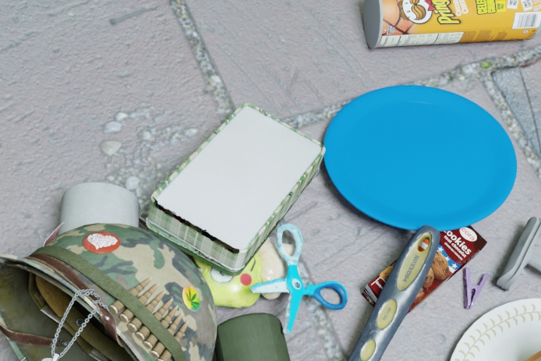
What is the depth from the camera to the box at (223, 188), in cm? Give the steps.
Edges: (282, 121), (183, 250)
Physical size across the line of sight ≈ 17.3 cm
Apparent size = √((282 - 183)² + (250 - 121)²) = 163 px
Focal length ≈ 720 px
Distance from the camera = focal length · physical size / apparent size = 720 · 17.3 / 163 = 76.4 cm
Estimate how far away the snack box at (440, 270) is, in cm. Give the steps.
Edges: (373, 304), (466, 226)
Physical size across the line of sight ≈ 13.4 cm
Apparent size = √((466 - 373)² + (304 - 226)²) = 121 px
Distance from the camera = focal length · physical size / apparent size = 720 · 13.4 / 121 = 79.7 cm
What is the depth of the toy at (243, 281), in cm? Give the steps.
Edges: (201, 272), (294, 246)
Physical size across the line of sight ≈ 10.3 cm
Apparent size = √((294 - 201)² + (272 - 246)²) = 97 px
Distance from the camera = focal length · physical size / apparent size = 720 · 10.3 / 97 = 76.5 cm
